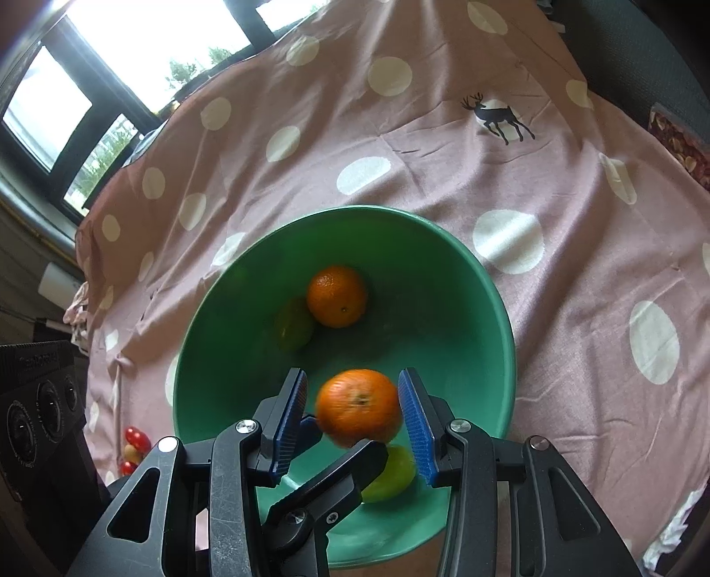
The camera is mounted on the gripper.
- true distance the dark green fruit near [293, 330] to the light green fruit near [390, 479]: 12.9 cm
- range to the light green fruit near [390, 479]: 12.7 cm
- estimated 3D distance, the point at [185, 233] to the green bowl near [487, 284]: 48.4 cm
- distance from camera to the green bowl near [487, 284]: 10.7 cm
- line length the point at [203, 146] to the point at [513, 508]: 59.1 cm
